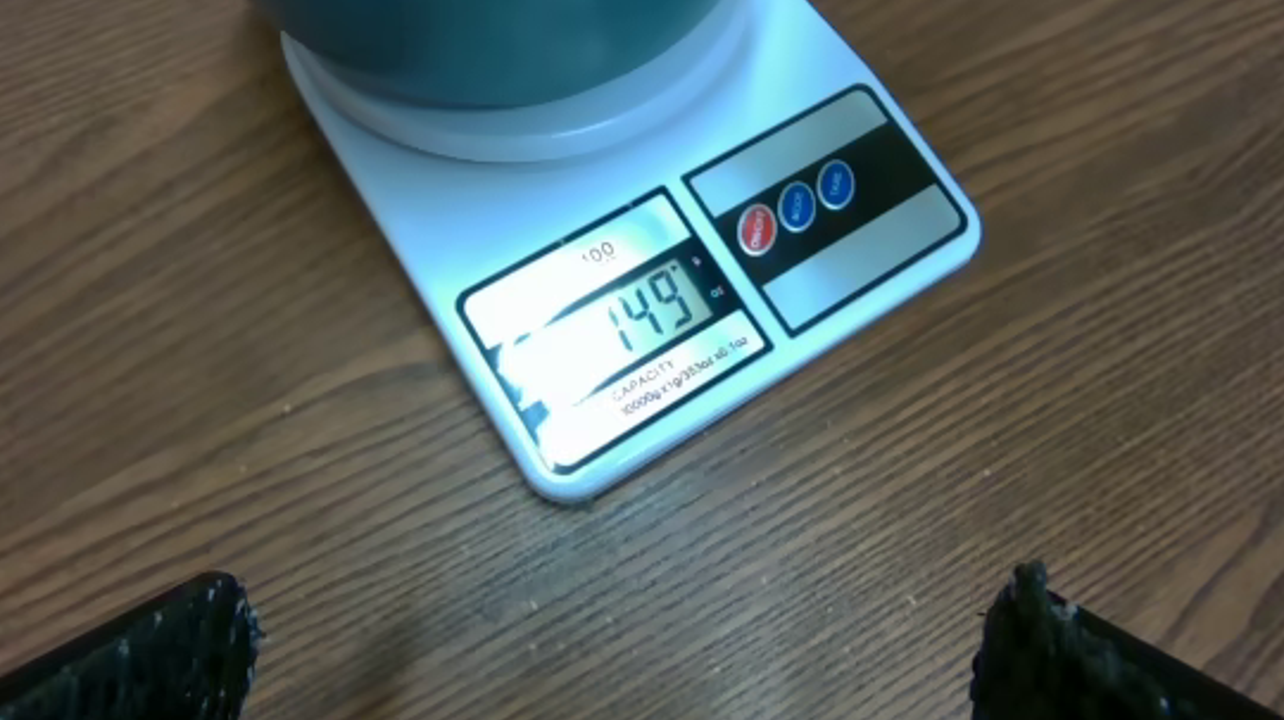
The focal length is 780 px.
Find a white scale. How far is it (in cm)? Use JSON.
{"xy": [652, 300], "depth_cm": 20.9}
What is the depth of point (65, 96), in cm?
25.0
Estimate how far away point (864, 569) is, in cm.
20.3
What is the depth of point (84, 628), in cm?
19.1
